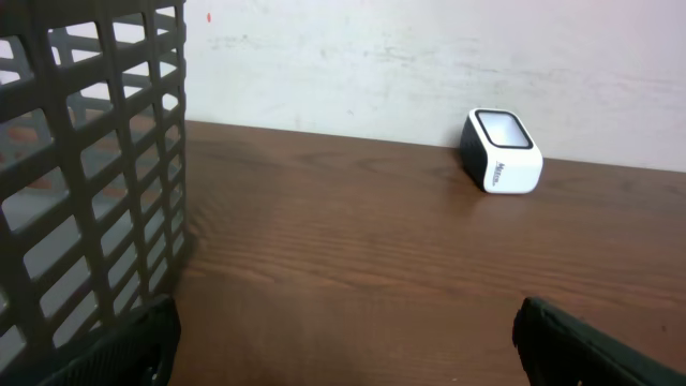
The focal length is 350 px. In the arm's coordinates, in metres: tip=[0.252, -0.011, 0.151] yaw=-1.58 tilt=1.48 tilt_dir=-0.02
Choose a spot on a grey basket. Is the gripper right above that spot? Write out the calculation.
Grey basket: at (93, 236)
Where the gripper would land: below the image
Error right in the image ≈ -0.112 m
Error up in the image ≈ 0.060 m
Image right, in the arm's axes = (cos(yaw), sin(yaw)) = (cos(-1.58), sin(-1.58)) = (-0.009, -1.000)
Image up, in the arm's axes = (-sin(yaw), cos(yaw)) = (1.000, -0.009)
Move = error right × image right + error up × image up = -0.112 × (-0.009, -1.000) + 0.060 × (1.000, -0.009) = (0.061, 0.111) m
Target = tip + move = (0.252, -0.011) + (0.061, 0.111) = (0.313, 0.100) m
Distance to move = √(0.061² + 0.111²) = 0.127 m
Lined up (within 0.02 m)? 0.127 ≥ 0.02, so no
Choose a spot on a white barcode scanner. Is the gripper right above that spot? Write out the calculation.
White barcode scanner: at (501, 156)
Where the gripper would land: below the image
Error right in the image ≈ 0.226 m
Error up in the image ≈ 0.367 m
Image right, in the arm's axes = (cos(yaw), sin(yaw)) = (cos(-1.58), sin(-1.58)) = (-0.009, -1.000)
Image up, in the arm's axes = (-sin(yaw), cos(yaw)) = (1.000, -0.009)
Move = error right × image right + error up × image up = 0.226 × (-0.009, -1.000) + 0.367 × (1.000, -0.009) = (0.365, -0.229) m
Target = tip + move = (0.252, -0.011) + (0.365, -0.229) = (0.617, -0.240) m
Distance to move = √(0.365² + (-0.229)²) = 0.431 m
Lined up (within 0.02 m)? 0.431 ≥ 0.02, so no
